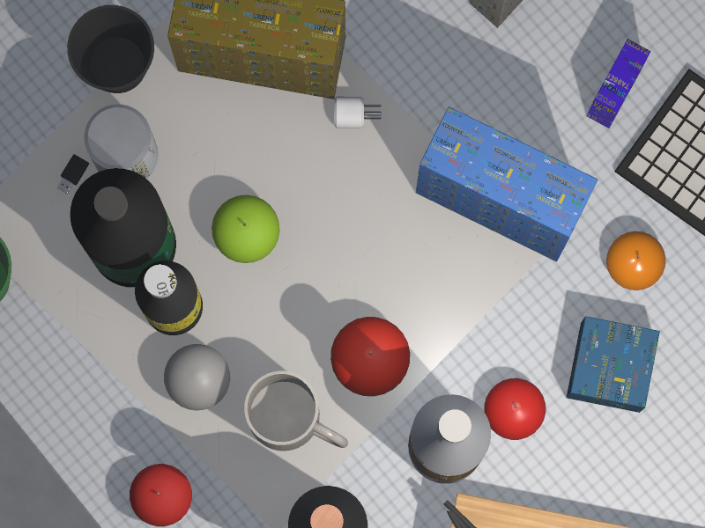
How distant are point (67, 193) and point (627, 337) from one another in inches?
23.11

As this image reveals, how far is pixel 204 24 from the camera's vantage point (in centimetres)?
310.9

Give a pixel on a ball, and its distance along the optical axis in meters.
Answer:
(196, 377), 3.194 meters

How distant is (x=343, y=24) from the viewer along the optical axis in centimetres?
317.0

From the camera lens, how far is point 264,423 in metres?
3.251

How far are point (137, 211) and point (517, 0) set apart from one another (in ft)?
1.646

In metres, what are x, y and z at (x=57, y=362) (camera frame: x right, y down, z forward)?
(-0.299, 0.100, 3.264)

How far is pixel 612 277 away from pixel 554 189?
0.197 meters

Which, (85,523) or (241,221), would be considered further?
(85,523)

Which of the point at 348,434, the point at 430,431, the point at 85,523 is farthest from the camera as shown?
the point at 85,523

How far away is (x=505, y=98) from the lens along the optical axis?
129.75 inches

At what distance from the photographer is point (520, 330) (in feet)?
10.719

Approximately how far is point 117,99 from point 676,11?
58.0cm

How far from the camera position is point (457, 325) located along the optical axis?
3.267 metres

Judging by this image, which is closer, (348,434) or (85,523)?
(348,434)

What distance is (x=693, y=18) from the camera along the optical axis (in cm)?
330.6

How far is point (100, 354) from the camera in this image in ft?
10.708

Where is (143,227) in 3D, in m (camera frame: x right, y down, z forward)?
(-0.196, -0.034, 3.021)

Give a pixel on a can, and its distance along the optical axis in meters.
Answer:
(121,140), 3.166 meters
